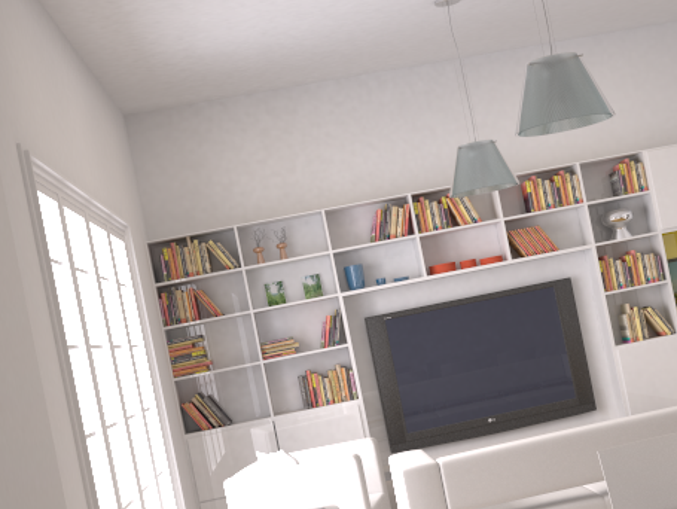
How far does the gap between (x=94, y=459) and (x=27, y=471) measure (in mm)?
2567

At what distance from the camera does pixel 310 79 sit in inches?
406

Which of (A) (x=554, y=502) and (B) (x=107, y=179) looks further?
(B) (x=107, y=179)

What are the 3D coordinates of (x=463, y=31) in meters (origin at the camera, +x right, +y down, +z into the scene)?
(0.91, -1.61, 9.58)

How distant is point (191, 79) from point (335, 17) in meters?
1.52

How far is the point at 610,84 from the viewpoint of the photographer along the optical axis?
10.6 m

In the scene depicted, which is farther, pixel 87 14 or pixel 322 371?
pixel 322 371

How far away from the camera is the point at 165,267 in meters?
10.1

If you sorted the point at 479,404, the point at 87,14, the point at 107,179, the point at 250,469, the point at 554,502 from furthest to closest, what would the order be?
the point at 479,404, the point at 107,179, the point at 250,469, the point at 87,14, the point at 554,502

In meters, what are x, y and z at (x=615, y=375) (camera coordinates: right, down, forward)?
(2.16, 0.95, 10.14)

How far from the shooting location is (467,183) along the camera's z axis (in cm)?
828

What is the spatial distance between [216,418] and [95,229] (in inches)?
108

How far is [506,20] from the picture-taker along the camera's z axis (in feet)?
31.0

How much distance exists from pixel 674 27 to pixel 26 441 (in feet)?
27.0

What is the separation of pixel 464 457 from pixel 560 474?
18.2 inches

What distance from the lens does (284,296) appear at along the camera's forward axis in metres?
10.3

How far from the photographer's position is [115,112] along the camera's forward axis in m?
9.76

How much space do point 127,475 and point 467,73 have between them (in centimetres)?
490

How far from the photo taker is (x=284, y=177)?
10.4 m

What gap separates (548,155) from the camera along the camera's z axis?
10.5 m

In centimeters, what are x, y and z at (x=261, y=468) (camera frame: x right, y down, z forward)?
(-46, 127, 789)

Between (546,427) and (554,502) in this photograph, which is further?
(546,427)

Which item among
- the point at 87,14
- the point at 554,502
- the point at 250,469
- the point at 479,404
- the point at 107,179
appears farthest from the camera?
the point at 479,404
